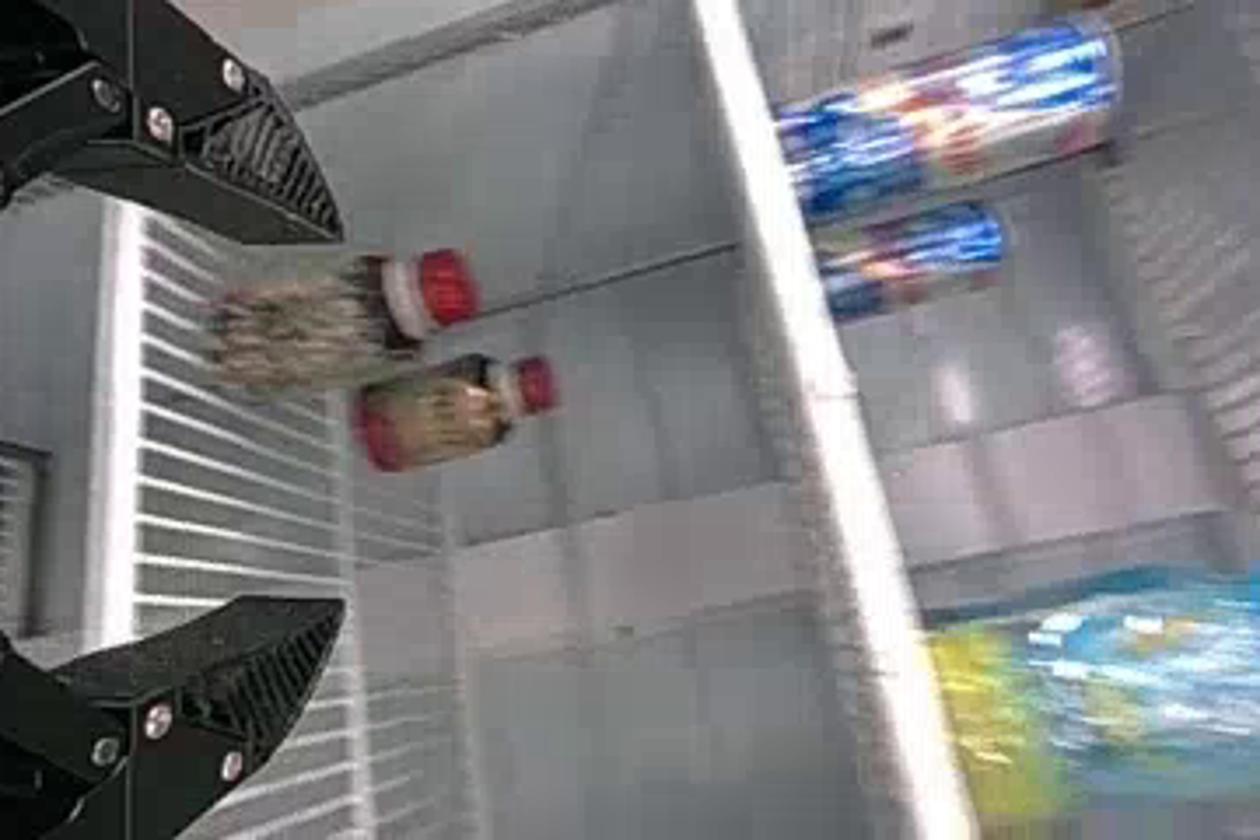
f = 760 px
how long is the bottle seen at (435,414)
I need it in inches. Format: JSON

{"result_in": 4.9}

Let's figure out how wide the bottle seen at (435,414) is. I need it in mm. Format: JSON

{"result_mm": 59}

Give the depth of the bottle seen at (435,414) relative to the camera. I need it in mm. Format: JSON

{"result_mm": 480}

